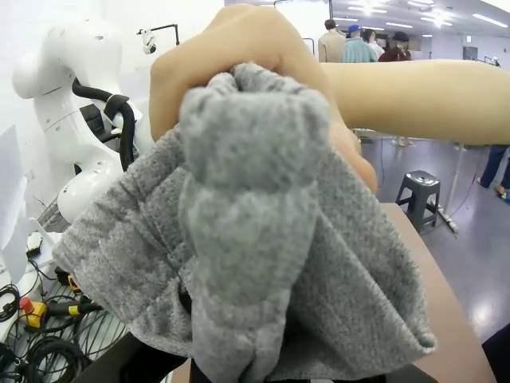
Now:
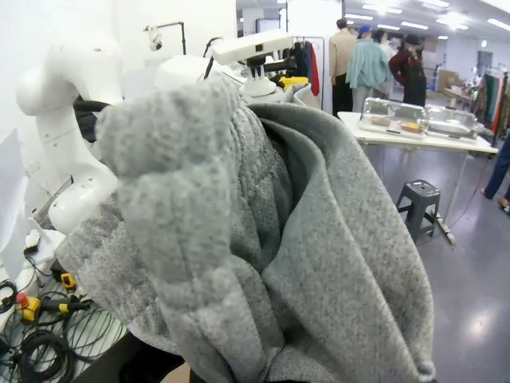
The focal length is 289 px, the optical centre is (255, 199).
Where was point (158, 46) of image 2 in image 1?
[153, 49]
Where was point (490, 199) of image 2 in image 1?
[486, 188]
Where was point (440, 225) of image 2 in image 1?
[441, 215]
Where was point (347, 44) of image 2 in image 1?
[336, 44]
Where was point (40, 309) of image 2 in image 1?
[46, 314]
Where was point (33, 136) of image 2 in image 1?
[25, 144]
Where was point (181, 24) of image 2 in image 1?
[174, 26]
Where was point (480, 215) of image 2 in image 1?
[479, 204]
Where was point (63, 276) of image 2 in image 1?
[69, 278]
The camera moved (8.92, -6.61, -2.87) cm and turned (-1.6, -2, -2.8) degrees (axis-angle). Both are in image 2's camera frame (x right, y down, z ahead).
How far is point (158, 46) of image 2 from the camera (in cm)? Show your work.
In image 1: (153, 49)
Lens distortion: too large to triangulate
Estimated depth ≈ 210.2 cm
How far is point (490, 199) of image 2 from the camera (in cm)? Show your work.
In image 1: (486, 188)
Lens distortion: too large to triangulate
Estimated depth ≈ 246.2 cm
